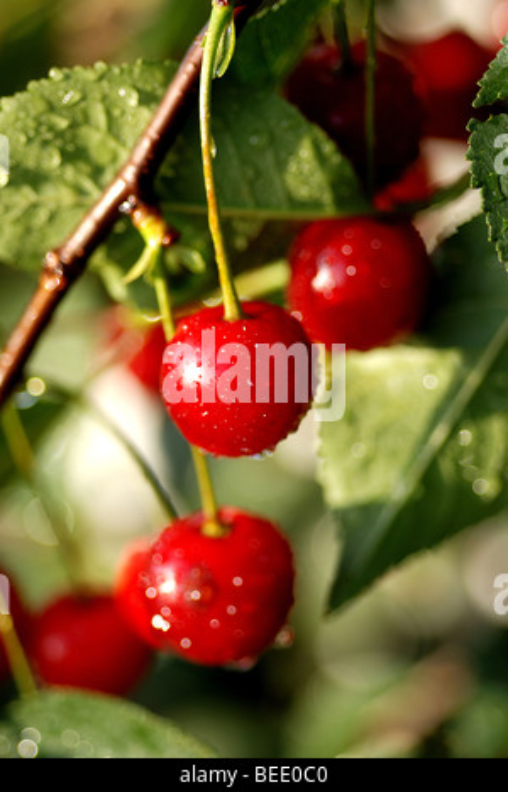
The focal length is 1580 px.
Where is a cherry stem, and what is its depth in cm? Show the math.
Position in the image: (207, 495)
Endpoints: (193, 445), (215, 537)
Size in pixels = sqrt((215 - 193)^2 + (537 - 445)^2) = 95 px
Physical size: about 1.3 cm
Depth = focal length * physical size / size in pixels = 1580 * 1.3 / 95 = 21.6 cm
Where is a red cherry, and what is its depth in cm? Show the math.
Position in the image: (210, 589)
Endpoints: (122, 610), (293, 569)
Size in pixels = sqrt((293 - 122)^2 + (610 - 569)^2) = 176 px
Physical size: about 2.3 cm
Depth = focal length * physical size / size in pixels = 1580 * 2.3 / 176 = 20.6 cm
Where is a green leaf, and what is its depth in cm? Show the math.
Position in the image: (261, 163)
Endpoints: (171, 151), (354, 176)
Size in pixels = sqrt((354 - 171)^2 + (176 - 151)^2) = 185 px
Physical size: about 2.4 cm
Depth = focal length * physical size / size in pixels = 1580 * 2.4 / 185 = 20.5 cm
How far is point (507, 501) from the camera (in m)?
0.217
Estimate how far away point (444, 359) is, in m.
0.217
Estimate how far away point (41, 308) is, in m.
0.206
